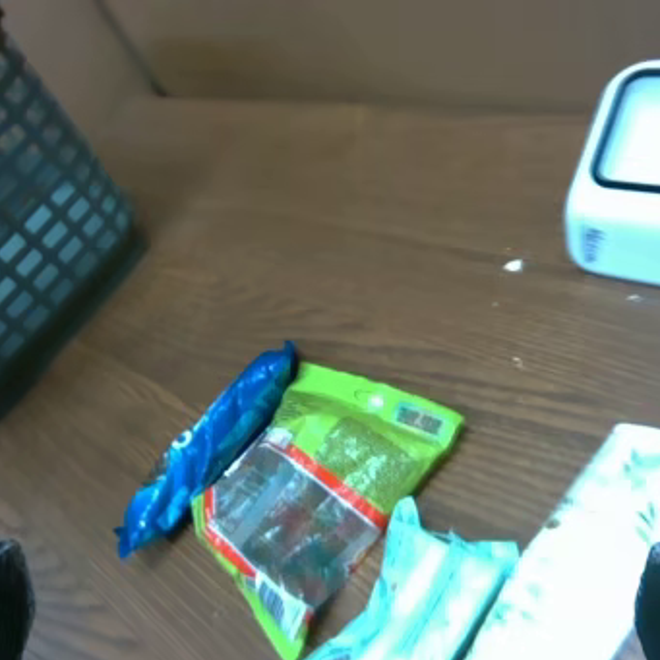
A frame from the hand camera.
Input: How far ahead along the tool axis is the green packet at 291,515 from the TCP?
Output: 9.6in
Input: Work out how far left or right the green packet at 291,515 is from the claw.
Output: 1.1in to the left
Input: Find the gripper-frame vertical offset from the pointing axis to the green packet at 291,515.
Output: 7.5in down
